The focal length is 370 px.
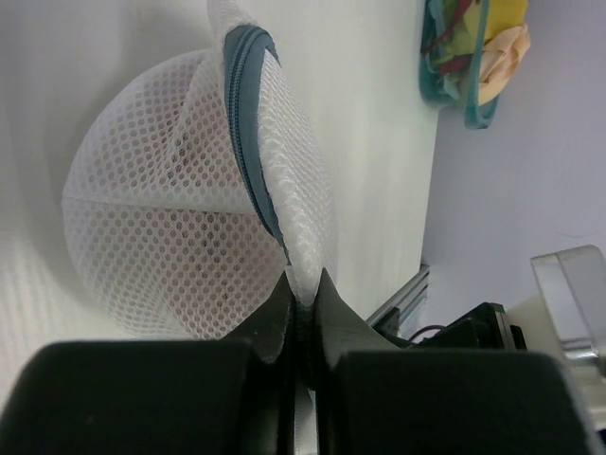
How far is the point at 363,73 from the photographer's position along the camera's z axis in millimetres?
386

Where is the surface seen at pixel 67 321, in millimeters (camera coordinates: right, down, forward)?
(-114, 44, 174)

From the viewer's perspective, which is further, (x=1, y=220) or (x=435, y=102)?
(x=435, y=102)

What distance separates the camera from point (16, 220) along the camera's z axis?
0.490 ft

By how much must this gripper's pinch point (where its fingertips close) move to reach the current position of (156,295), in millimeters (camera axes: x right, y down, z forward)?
(-61, 9, 4)

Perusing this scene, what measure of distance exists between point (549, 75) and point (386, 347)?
2.393 feet

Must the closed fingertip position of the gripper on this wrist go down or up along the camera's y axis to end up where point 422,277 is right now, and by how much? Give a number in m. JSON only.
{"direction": "down", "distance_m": 0.080}

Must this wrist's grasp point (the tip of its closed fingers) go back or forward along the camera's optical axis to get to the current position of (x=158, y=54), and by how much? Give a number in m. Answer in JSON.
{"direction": "forward", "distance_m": 0.040}

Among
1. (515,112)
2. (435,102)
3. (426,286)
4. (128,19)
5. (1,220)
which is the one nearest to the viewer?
(1,220)

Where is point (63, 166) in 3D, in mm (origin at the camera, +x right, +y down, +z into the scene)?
(-107, -28, 161)

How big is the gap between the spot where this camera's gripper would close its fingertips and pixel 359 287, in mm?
341

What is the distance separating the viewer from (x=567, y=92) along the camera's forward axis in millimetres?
610

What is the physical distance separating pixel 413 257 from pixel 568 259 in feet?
1.808

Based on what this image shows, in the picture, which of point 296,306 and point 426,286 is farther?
point 426,286

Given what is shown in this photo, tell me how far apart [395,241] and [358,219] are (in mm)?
158

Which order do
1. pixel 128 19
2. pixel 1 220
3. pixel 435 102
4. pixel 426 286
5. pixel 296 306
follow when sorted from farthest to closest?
pixel 426 286 > pixel 435 102 > pixel 128 19 > pixel 1 220 > pixel 296 306

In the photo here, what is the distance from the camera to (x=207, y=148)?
0.148 m

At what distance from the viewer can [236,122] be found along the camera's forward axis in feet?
0.390

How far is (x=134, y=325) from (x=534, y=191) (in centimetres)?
70.5

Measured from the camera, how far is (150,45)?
18.5 cm

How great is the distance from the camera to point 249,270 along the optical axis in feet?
0.488

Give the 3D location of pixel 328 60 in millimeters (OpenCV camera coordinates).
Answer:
(17, -148, 325)

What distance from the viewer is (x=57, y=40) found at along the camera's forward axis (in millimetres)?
151

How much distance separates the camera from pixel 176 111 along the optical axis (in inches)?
6.04

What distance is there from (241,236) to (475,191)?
0.671 metres

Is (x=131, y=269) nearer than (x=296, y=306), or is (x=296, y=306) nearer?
(x=296, y=306)

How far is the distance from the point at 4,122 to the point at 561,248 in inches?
30.36
